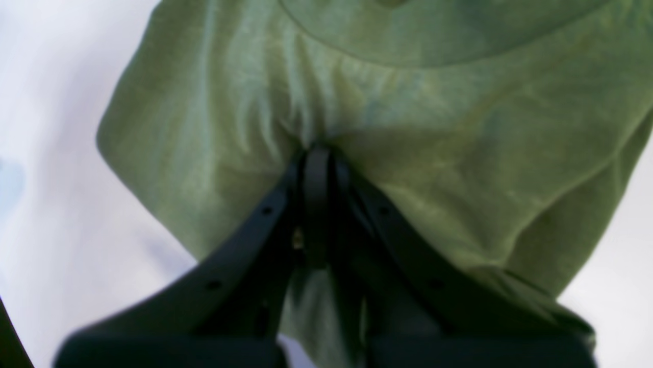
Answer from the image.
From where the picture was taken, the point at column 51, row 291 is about 18.5 cm away.
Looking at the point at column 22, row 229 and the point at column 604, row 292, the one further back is the point at column 22, row 229.
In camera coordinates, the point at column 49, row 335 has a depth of 18.5 cm.
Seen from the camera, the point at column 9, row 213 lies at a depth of 19.6 cm.
